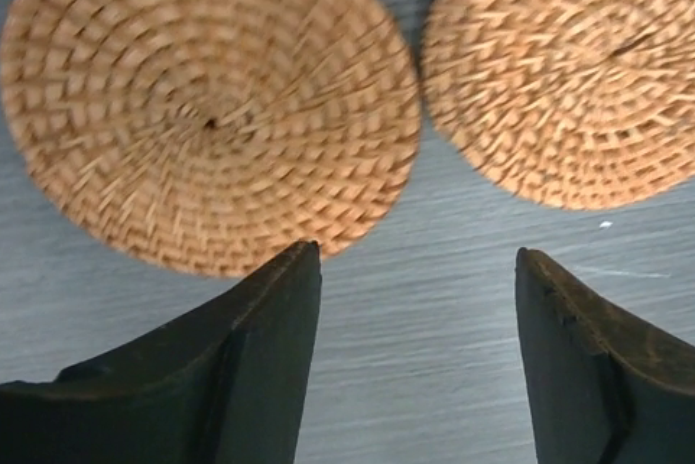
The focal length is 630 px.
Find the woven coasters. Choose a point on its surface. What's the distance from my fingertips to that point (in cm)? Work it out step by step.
Where the fingertips would meet: pixel (415, 257), depth ≈ 14.9 cm
Woven coasters: pixel (207, 91), depth ≈ 16.1 cm
Forward = object depth - fingertip depth = 16.1 - 14.9 = 1.2 cm
Right of the fingertips ≈ -5.4 cm
Down from the fingertips ≈ -4.1 cm
Distance = √(forward² + right² + down²) = √(1.2² + (-5.4)² + (-4.1)²) = 6.9 cm
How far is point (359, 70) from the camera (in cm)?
16.1
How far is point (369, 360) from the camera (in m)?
0.230
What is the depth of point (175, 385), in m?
0.066
